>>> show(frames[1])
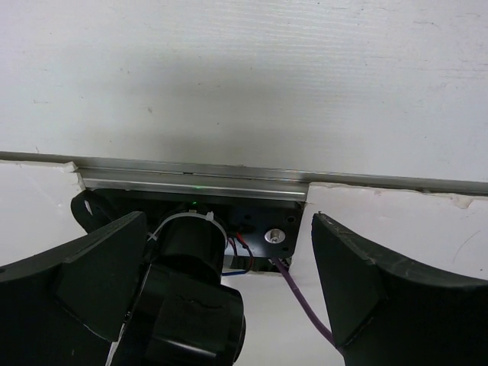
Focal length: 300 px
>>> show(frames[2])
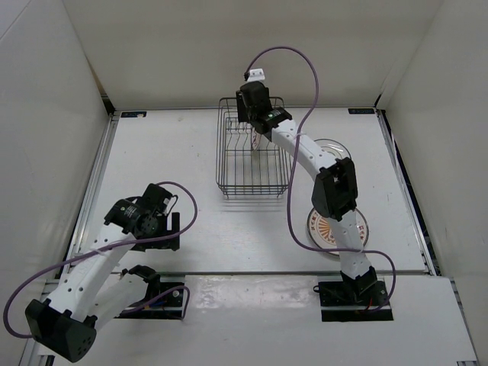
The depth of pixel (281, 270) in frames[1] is 33 centimetres.
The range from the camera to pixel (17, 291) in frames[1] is 6 centimetres.
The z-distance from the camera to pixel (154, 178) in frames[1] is 27 centimetres.
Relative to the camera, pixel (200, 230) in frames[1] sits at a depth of 26 centimetres.
